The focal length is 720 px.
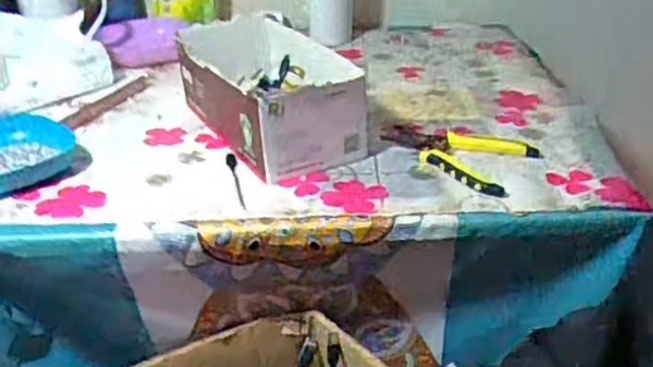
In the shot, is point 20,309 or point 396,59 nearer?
point 20,309

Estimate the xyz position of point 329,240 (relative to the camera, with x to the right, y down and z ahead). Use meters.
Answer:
(0.004, 0.055, 0.686)

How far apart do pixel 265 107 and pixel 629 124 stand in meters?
0.863

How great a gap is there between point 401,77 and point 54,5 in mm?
462

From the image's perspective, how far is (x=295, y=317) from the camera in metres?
0.763

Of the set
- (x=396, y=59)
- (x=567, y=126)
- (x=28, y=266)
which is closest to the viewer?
(x=28, y=266)

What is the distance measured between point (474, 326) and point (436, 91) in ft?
1.068

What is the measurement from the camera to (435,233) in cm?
69.4

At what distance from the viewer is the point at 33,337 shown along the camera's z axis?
747 millimetres

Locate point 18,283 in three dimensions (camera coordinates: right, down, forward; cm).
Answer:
(-29.2, 9.6, 69.9)

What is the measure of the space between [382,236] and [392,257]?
32 millimetres

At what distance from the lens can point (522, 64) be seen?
40.35 inches

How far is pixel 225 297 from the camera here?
0.736 meters

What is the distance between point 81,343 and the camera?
76.1cm

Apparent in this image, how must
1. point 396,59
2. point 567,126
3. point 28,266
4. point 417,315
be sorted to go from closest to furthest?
point 28,266, point 417,315, point 567,126, point 396,59

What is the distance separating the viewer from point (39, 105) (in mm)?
846

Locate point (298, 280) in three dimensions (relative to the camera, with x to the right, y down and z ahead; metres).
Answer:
(-0.028, 0.099, 0.728)

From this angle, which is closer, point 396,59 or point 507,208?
point 507,208

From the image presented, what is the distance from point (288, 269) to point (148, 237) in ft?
0.445

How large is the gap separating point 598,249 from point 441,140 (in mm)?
207

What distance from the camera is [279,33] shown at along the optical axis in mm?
845

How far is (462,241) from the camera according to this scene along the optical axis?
0.704m

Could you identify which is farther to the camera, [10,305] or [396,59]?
[396,59]
